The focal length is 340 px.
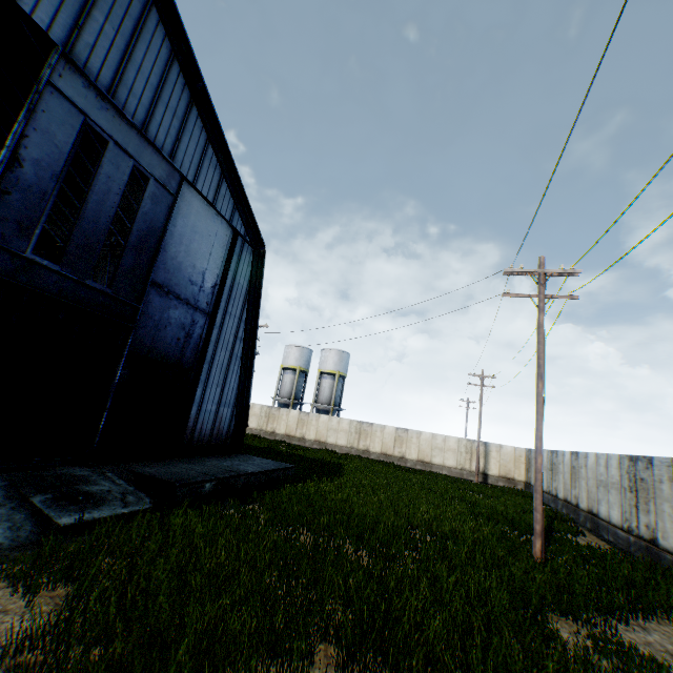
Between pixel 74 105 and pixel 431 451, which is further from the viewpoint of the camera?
pixel 431 451

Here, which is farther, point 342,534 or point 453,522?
point 453,522

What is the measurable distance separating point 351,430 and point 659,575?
27.7m

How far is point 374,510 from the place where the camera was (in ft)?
39.7

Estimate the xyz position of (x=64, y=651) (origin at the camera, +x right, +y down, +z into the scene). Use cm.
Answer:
(-295, 341, 365)

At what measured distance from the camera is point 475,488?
2370 cm

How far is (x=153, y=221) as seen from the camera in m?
11.8

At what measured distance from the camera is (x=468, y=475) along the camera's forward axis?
31562mm

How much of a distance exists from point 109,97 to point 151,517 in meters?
11.8

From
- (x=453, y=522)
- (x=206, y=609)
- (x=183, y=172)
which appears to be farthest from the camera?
(x=183, y=172)

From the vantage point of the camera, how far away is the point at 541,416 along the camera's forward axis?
10586 millimetres

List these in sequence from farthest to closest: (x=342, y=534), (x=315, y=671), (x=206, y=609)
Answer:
(x=342, y=534), (x=206, y=609), (x=315, y=671)

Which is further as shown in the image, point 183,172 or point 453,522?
point 183,172

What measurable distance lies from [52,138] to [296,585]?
12014mm

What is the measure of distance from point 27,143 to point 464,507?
771 inches

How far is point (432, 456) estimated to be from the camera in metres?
32.9

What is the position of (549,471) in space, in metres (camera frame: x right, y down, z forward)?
(14.80, 9.39, 23.39)

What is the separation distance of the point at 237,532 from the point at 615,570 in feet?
37.1

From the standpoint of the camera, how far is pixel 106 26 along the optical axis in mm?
10008

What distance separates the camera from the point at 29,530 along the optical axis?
648 centimetres

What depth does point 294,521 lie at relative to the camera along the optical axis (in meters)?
9.38

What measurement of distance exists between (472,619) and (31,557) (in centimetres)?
725

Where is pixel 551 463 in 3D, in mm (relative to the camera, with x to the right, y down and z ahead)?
(14758, 8696, 23094)
